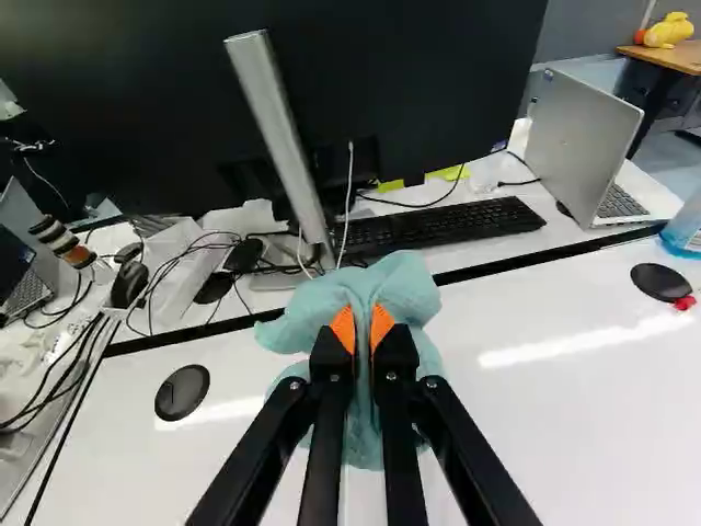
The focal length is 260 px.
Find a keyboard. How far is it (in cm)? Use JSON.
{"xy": [444, 227], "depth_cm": 54.9}
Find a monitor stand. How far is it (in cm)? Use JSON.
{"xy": [279, 132], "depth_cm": 31.7}
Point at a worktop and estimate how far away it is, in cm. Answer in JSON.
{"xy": [548, 407], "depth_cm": 33.6}
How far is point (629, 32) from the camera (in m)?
1.613
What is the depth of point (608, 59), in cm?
171.2
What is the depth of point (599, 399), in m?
0.334
